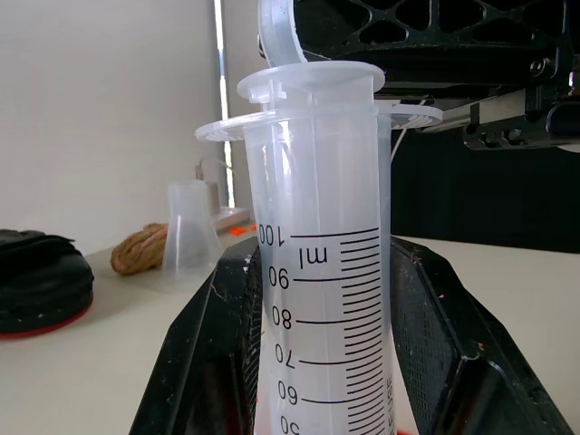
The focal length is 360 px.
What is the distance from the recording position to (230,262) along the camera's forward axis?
82mm

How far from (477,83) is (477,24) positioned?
1.3 centimetres

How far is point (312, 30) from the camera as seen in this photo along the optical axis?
76 millimetres

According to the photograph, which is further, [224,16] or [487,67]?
[224,16]

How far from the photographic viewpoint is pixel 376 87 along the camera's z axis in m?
0.081

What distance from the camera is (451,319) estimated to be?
0.062 metres

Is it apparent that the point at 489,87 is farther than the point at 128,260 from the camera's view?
No

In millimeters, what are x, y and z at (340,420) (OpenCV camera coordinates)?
(13, 52, 91)

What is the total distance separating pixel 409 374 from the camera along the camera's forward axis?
0.082 meters

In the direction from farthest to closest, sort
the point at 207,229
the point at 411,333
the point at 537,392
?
1. the point at 207,229
2. the point at 411,333
3. the point at 537,392

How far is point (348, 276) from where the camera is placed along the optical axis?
0.084 m

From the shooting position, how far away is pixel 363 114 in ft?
0.262

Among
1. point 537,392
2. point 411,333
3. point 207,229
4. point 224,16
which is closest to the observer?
point 537,392

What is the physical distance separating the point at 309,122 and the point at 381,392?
7.3 centimetres

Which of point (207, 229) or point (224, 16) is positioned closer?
point (207, 229)

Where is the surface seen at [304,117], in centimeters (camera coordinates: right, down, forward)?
(0.3, -2.2, 7.9)

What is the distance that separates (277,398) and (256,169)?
0.205 ft

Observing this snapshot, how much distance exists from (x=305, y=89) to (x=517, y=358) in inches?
2.56

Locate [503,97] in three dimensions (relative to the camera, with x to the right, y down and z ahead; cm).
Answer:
(5.8, -3.2, 9.5)

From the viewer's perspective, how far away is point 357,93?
0.258ft

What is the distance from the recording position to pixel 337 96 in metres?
0.078

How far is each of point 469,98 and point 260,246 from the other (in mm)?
74
